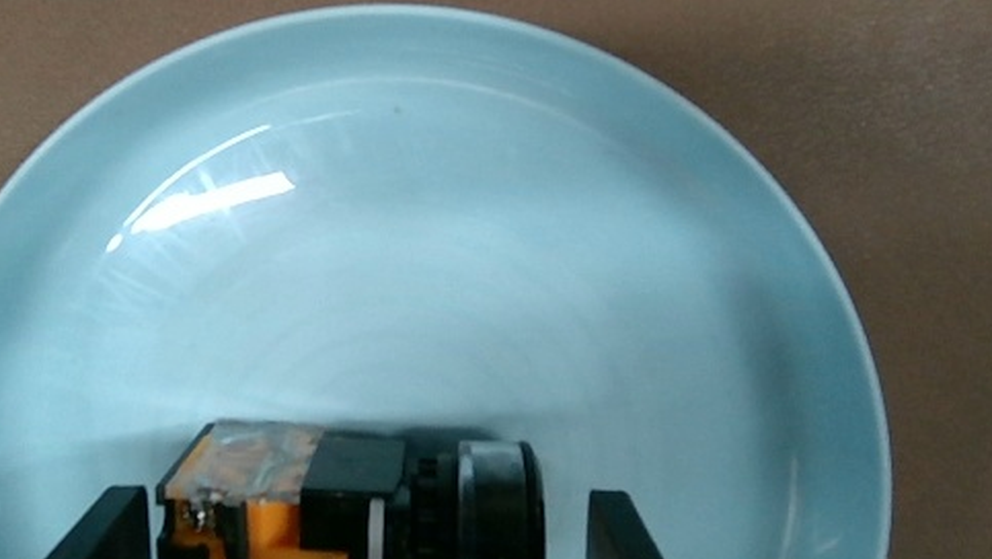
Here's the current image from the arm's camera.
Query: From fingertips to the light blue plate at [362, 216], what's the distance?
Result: About 0.067 m straight-line.
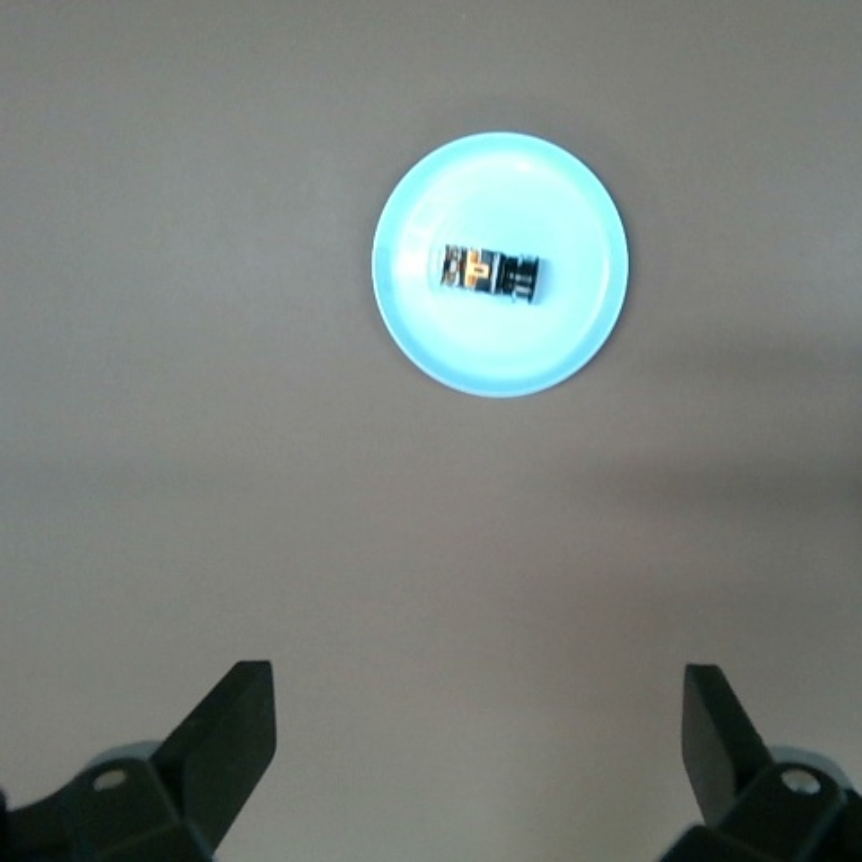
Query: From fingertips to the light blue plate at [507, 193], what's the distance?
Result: About 0.413 m straight-line.
